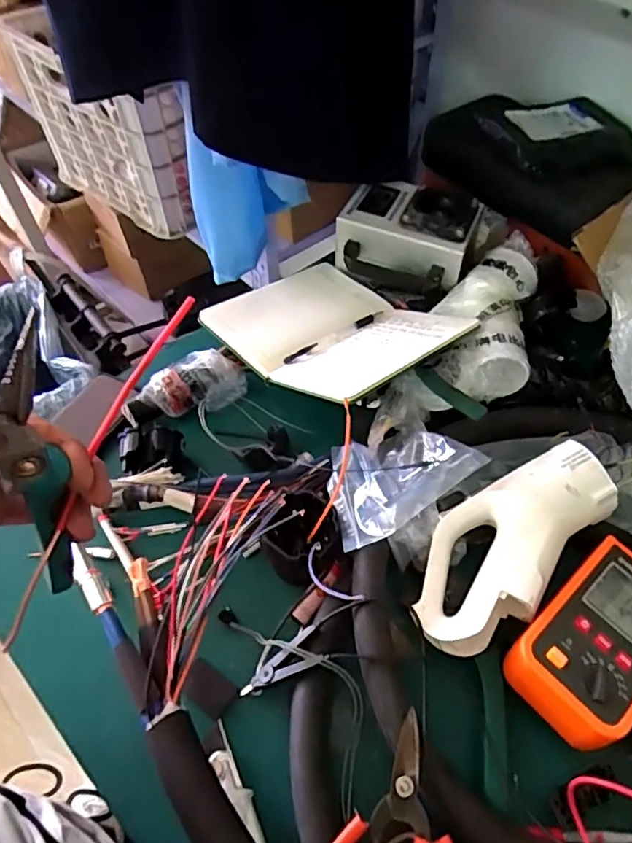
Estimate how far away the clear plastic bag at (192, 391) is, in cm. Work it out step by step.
Edge pixels: (122, 409), (247, 387)
Real size ~ 15.0 cm
Size in the image = sqrt((247 - 122)**2 + (409 - 387)**2) = 127 px
Focal length ~ 560 px
Distance = focal length * real size / size in the image = 560 * 15.0 / 127 = 66.1 cm
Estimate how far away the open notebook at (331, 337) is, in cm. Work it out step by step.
Edge pixels: (200, 314), (477, 324)
Real size ~ 33.5 cm
Size in the image = sqrt((477 - 200)**2 + (324 - 314)**2) = 277 px
Distance = focal length * real size / size in the image = 560 * 33.5 / 277 = 67.7 cm
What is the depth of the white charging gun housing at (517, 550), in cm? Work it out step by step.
Edge pixels: (416, 614), (616, 487)
Real size ~ 22.0 cm
Size in the image = sqrt((616 - 416)**2 + (614 - 487)**2) = 237 px
Distance = focal length * real size / size in the image = 560 * 22.0 / 237 = 52.0 cm
